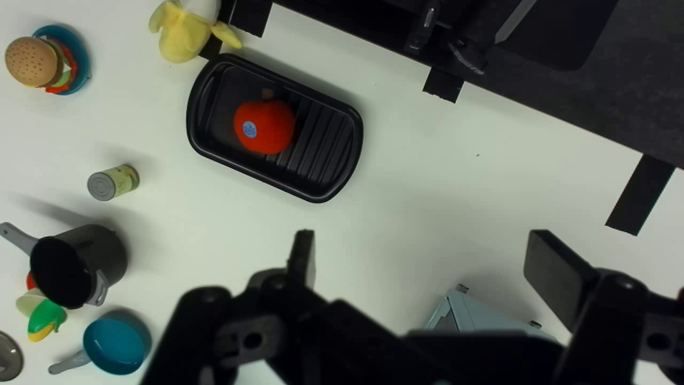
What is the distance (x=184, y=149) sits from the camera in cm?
60.2

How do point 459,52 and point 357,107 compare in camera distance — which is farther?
point 357,107

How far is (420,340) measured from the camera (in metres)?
0.095

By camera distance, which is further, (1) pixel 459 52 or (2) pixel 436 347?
(1) pixel 459 52

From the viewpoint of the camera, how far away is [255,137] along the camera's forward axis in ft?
1.692

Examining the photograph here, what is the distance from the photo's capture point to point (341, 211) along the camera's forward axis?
610 mm

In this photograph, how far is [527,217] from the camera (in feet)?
1.934

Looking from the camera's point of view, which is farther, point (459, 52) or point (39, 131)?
point (39, 131)

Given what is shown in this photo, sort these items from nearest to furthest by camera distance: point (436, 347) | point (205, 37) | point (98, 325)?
point (436, 347) < point (205, 37) < point (98, 325)

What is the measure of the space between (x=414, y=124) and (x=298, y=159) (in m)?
0.177

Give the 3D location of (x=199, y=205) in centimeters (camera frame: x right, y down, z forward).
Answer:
(-22.9, 1.9, 62.4)

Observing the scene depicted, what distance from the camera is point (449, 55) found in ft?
1.756

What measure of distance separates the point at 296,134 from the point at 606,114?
3.804 feet

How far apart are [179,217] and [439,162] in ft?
1.374

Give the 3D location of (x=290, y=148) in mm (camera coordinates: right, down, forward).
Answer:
(-79, -67, 585)

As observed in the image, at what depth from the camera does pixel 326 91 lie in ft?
1.850

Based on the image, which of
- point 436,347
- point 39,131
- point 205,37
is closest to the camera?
point 436,347

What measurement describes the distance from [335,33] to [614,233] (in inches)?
19.80

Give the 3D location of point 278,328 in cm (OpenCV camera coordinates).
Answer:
(-1.8, 3.8, 11.1)

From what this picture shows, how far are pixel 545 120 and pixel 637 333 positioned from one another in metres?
0.532

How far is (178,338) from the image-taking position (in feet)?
0.303

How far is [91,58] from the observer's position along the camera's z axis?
57.9 cm

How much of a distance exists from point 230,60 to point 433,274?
441mm
